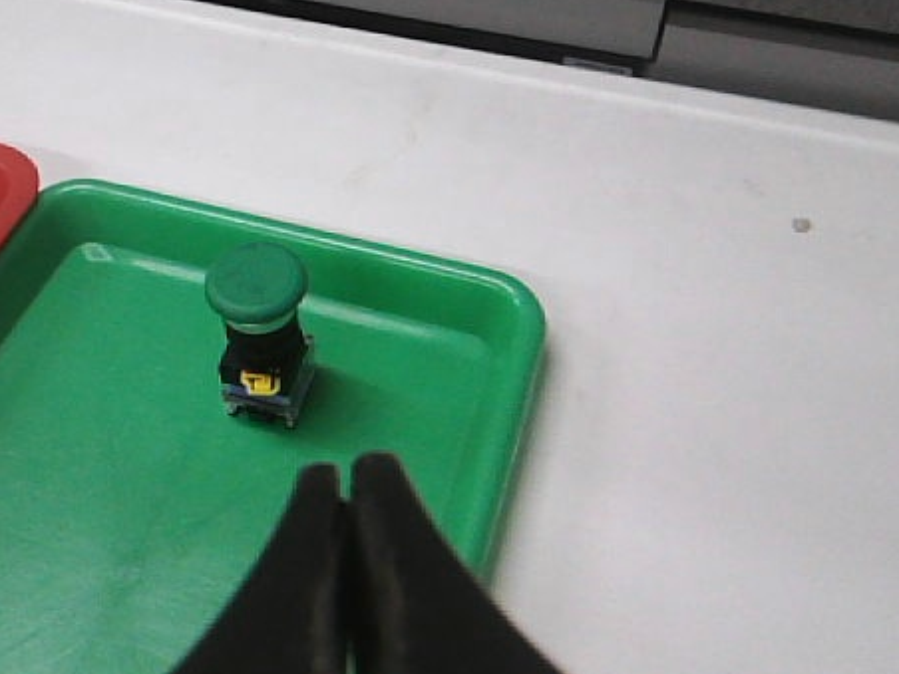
Ignore everything else; how wide is the green button? Answer in a sentence. I'd say 0.037 m.
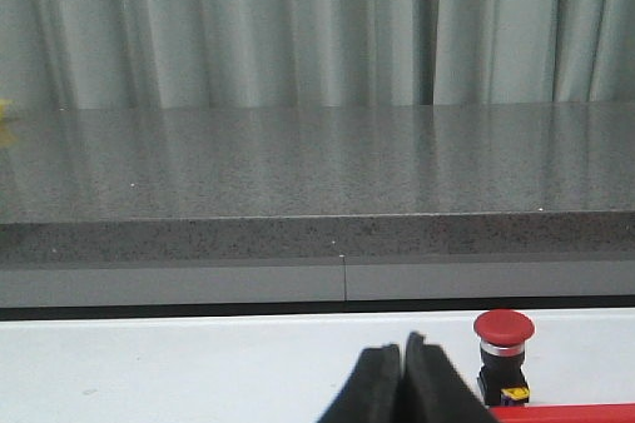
Ignore everything else; how wide is the red button? Answer in a sentence. I'd say 0.038 m.
